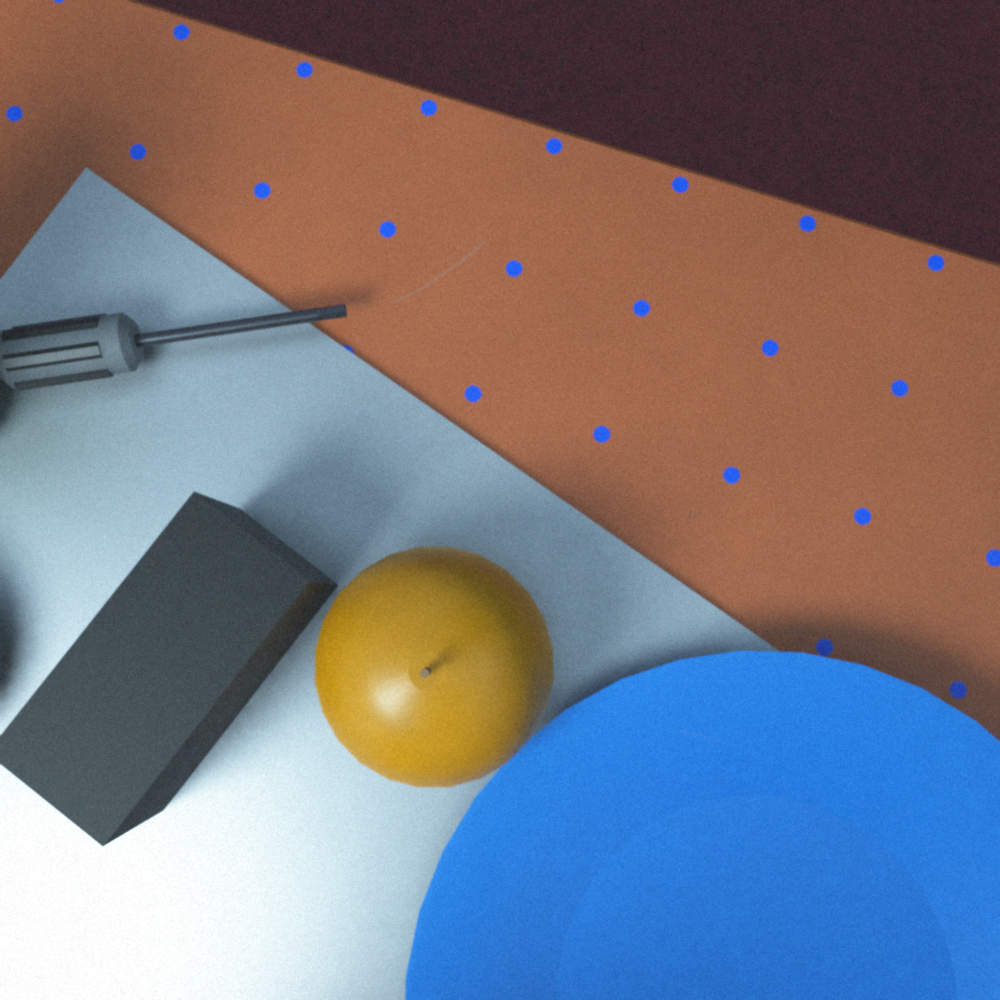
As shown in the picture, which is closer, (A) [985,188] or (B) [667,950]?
(B) [667,950]

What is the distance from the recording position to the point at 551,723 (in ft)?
1.21

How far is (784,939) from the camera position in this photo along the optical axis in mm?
381

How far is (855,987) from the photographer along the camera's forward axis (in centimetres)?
37.9

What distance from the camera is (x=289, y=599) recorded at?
33.8 centimetres

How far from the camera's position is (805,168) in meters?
1.11

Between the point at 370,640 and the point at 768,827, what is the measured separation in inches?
6.34

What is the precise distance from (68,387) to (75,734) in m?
0.14

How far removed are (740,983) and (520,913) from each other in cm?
8.0

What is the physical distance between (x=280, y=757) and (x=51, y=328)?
0.561 ft

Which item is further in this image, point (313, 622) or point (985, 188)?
point (985, 188)

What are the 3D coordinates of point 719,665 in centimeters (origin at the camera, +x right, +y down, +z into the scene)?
(7.4, 5.6, 37.2)

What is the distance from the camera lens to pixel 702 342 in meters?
0.41

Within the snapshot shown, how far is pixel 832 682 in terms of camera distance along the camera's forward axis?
37.3cm

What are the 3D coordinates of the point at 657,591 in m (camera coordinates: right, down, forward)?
(0.057, 0.033, 0.397)

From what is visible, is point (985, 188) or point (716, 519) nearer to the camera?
point (716, 519)

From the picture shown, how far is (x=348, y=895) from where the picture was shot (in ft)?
1.27
